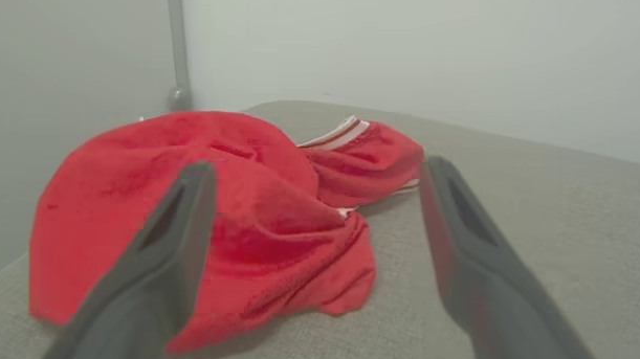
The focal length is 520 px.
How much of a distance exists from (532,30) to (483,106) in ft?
0.401

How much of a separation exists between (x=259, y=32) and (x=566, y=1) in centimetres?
45.4

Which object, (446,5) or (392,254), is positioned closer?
(392,254)

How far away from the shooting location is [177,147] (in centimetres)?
31.2

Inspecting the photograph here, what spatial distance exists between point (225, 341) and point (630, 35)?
58.6 centimetres

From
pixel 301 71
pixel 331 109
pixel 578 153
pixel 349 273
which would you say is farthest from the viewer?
pixel 301 71

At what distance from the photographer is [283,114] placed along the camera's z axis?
1.847 ft

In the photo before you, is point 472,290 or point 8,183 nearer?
point 472,290

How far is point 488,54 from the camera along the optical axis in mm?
669

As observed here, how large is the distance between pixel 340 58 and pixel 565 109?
32.7 cm

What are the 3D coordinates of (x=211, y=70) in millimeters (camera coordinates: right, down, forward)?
(-190, -191, 885)

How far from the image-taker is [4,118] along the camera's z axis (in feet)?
2.054

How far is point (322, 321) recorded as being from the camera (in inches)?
11.47

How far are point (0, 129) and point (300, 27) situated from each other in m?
0.424

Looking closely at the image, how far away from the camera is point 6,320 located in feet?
1.009

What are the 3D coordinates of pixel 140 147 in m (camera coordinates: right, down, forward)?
(-0.112, -0.021, 0.322)

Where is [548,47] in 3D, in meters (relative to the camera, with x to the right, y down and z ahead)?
(0.295, -0.170, 0.634)

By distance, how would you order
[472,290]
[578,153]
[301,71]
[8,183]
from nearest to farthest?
[472,290] < [578,153] < [8,183] < [301,71]

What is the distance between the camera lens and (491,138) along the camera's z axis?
50.4cm

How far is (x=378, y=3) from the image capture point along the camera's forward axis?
0.702 m

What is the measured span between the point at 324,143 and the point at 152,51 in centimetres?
56.1

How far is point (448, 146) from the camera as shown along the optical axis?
48.5 cm

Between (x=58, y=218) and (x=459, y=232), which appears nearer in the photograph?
(x=459, y=232)
